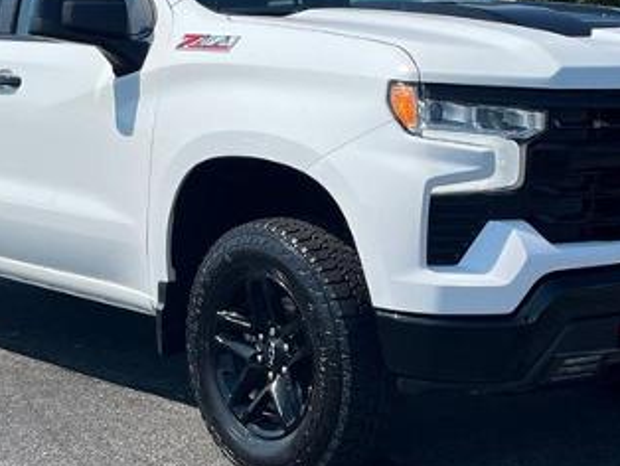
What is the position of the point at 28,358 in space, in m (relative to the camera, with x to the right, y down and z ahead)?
(-1.24, 0.55, 6.19)

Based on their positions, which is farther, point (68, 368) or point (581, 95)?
point (68, 368)

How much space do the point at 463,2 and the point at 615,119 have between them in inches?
48.6

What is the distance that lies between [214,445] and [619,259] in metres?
1.59

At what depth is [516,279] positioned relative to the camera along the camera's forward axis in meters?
3.75

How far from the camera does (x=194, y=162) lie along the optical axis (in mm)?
4430

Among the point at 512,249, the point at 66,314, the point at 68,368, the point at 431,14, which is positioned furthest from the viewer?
the point at 66,314

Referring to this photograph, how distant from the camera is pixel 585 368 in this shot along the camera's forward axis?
3970mm

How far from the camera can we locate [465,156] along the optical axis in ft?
12.3

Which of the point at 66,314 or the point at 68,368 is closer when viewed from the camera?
the point at 68,368

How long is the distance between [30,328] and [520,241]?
3.67m

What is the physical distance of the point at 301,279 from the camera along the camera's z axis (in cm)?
406

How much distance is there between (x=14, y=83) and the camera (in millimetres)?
5198

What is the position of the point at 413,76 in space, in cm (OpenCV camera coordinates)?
(28, -42, 379)

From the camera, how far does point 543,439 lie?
4.87 metres

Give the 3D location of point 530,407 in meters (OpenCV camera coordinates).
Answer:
(0.83, 0.65, 5.31)

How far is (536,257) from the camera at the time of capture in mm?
3756

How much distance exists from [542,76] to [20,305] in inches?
171

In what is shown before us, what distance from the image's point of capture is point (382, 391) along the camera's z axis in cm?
404

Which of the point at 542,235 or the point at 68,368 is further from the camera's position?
the point at 68,368

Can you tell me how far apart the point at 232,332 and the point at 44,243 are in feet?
3.48

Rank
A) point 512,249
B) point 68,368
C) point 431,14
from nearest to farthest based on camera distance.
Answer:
point 512,249, point 431,14, point 68,368

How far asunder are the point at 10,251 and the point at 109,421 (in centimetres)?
80
